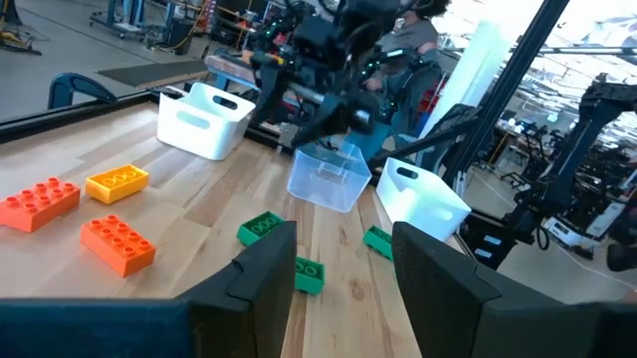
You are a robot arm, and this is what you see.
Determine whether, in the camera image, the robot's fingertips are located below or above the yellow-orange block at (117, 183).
In the camera image, the robot's fingertips are below the yellow-orange block at (117, 183).
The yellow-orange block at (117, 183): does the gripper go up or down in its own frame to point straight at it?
Move down.
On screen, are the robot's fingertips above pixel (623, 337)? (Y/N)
Y.
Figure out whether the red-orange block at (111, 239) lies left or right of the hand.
Confirmed: left.
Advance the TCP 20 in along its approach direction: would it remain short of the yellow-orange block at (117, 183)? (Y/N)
N
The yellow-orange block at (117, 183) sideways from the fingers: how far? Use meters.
0.251 m to the left.
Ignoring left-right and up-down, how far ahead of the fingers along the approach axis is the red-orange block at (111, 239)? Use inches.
6.4 in from the fingertips.
